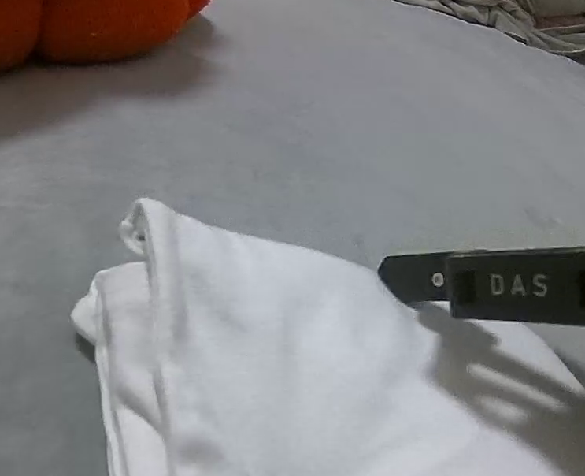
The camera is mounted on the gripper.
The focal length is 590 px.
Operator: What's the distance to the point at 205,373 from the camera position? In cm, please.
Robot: Around 16.3 cm
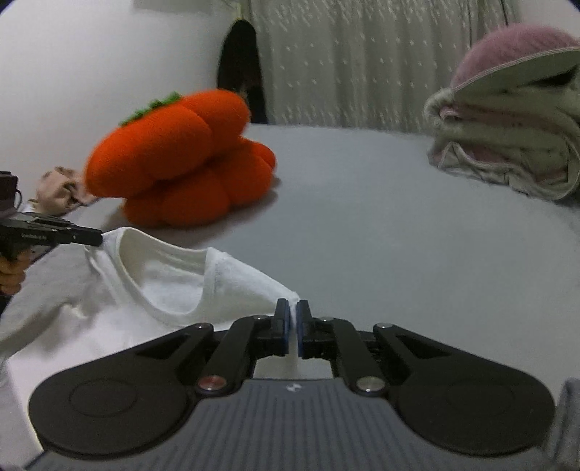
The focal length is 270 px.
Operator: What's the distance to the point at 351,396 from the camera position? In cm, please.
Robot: Around 5.1 cm
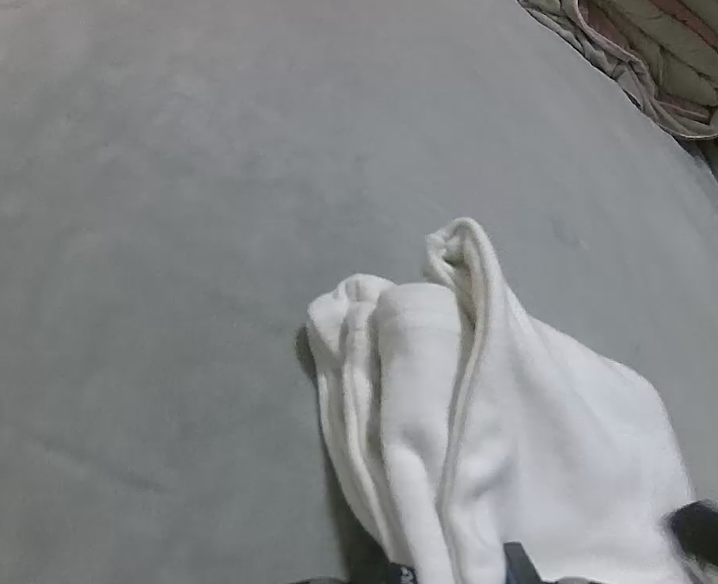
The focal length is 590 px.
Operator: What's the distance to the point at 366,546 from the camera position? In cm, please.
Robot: Around 15.2 cm
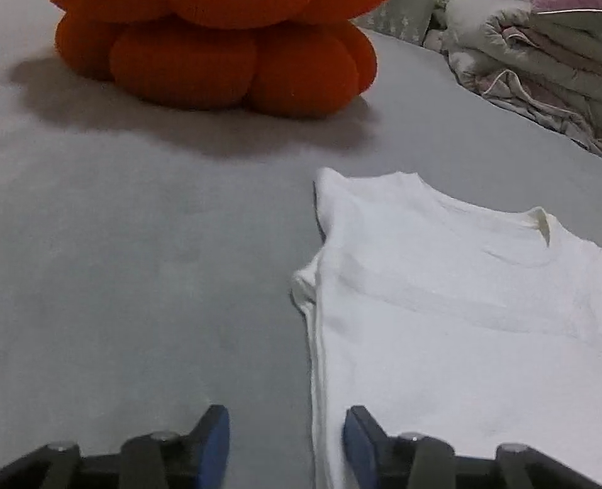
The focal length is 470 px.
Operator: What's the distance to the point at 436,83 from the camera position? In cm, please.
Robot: Around 92.1 cm
